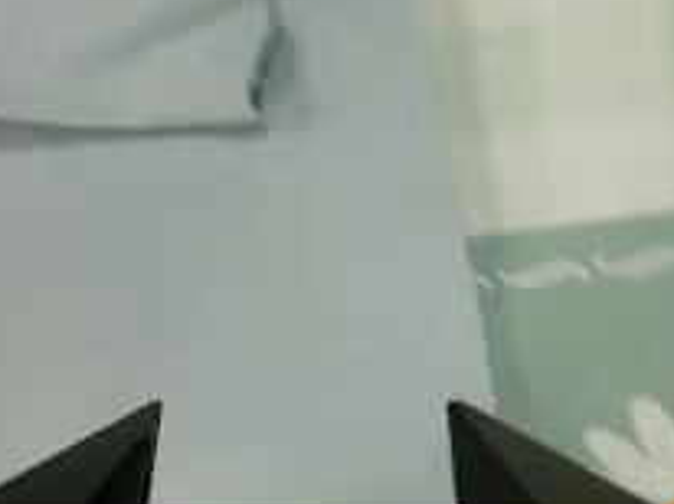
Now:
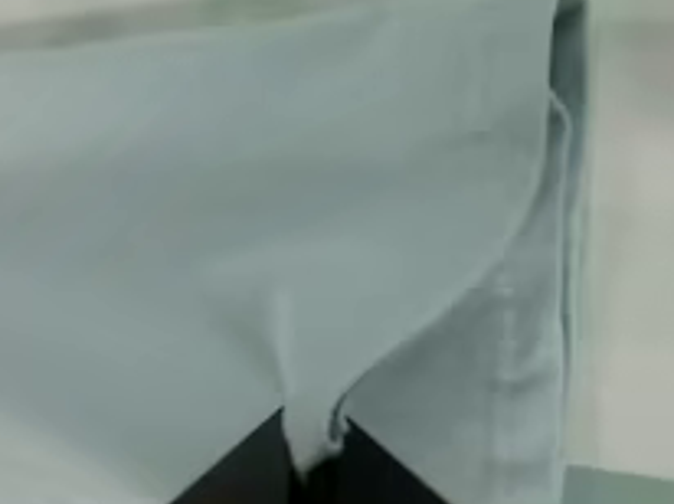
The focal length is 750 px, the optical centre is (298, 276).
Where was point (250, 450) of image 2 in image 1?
on the gripper
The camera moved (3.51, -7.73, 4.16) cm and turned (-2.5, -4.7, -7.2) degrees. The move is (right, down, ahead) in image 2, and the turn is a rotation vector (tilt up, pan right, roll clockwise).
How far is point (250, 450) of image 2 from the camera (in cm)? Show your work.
Same point in image 1: it moves with the camera, so can't triangulate
Depth by eye ≈ 16.2 cm
